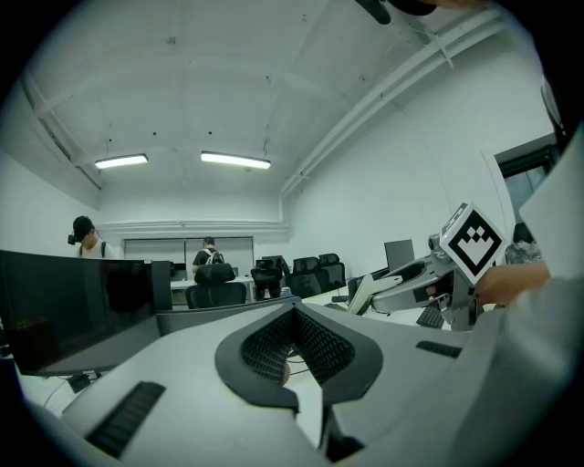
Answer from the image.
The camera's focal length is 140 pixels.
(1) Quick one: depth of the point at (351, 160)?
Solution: It's about 1.97 metres away.
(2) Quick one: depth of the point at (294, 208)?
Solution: It's about 3.65 metres away.
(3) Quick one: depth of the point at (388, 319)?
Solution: It's about 0.65 metres away.
